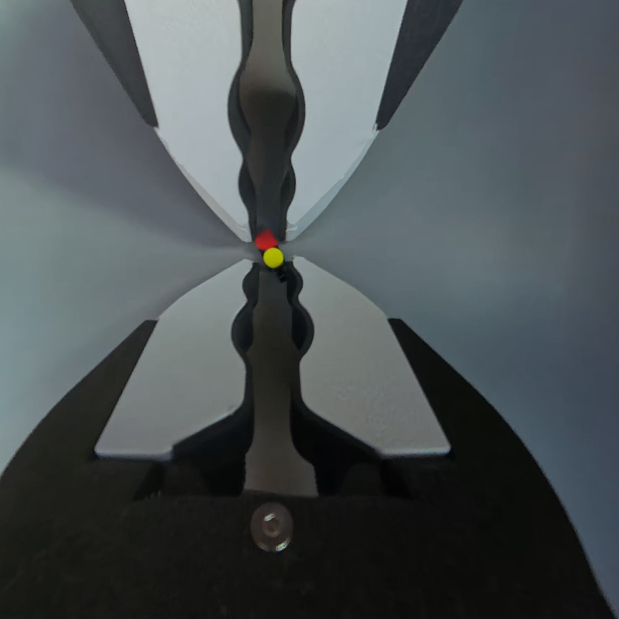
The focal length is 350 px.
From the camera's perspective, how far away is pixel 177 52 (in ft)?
0.259

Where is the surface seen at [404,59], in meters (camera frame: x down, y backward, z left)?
(-0.064, -0.087, -0.024)

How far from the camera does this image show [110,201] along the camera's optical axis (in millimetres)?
144

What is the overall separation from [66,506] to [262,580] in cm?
3.4

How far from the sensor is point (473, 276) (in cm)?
14.8

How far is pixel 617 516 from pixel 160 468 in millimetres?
168

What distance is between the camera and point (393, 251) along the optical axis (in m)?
0.148

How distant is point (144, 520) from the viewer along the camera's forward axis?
1.99 inches

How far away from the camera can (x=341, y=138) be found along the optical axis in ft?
0.334

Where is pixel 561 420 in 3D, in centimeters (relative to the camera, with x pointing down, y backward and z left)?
(4.1, -14.6, -9.4)

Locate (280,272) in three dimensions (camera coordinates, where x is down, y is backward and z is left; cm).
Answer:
(-1.6, -14.4, 1.3)

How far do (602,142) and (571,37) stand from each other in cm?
4.8

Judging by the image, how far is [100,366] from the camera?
0.078m

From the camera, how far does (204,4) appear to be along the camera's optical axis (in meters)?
0.072

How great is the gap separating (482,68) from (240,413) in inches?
6.82

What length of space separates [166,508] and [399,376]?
5.3cm

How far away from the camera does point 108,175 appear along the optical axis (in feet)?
0.475
